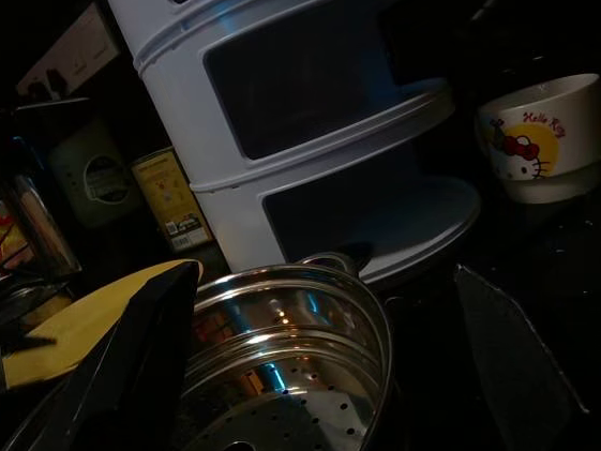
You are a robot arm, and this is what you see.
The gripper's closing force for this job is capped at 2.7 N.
How much distance separates the camera from the surface at [324, 281] in inches? Just the number. Answer: 8.3
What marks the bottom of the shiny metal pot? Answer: It is dotted with small round holes.
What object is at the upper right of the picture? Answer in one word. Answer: Cup
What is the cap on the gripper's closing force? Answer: 2.7 N
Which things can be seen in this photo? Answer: Steamer pot, white tiered container, Hello Kitty cup, yellow box, wall sockets
Need the closer of the surface at [554, 145] and the basket at [271, 381] to the camera. Answer: basket at [271, 381]
